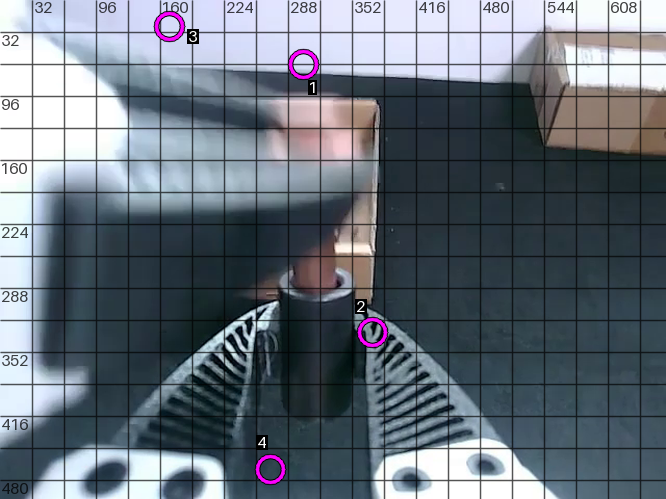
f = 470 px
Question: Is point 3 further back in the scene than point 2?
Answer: Yes.

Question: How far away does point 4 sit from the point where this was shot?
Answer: 8 inches.

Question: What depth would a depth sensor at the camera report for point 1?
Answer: 18 inches.

